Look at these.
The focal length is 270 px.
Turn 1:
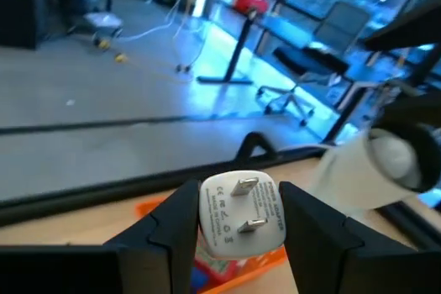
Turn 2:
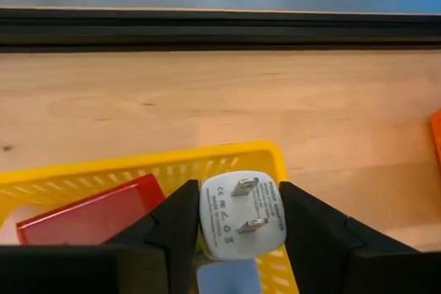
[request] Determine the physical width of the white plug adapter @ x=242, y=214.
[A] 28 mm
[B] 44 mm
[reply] A
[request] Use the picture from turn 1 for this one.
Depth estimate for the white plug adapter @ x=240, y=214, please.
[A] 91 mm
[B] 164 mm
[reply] A
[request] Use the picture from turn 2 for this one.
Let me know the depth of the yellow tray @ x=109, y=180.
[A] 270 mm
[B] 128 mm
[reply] B
